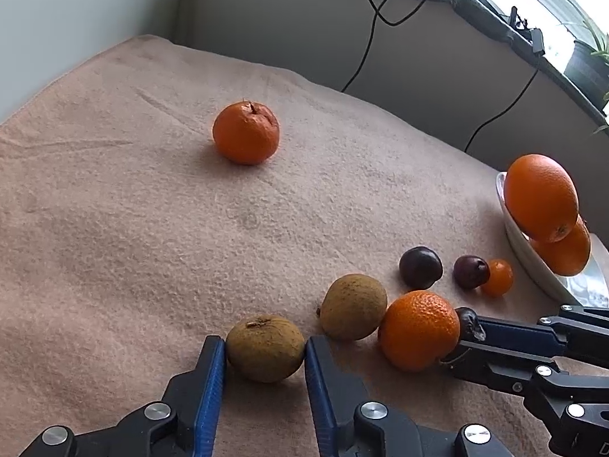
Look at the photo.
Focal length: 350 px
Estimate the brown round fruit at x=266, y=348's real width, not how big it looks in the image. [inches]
Around 1.1 inches across.
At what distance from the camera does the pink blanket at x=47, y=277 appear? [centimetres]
Close to 12.0 centimetres.
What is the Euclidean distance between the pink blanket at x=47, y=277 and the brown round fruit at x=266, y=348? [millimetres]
I'd say 92 millimetres.
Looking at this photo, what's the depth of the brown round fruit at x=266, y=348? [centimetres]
11.2 centimetres or so.
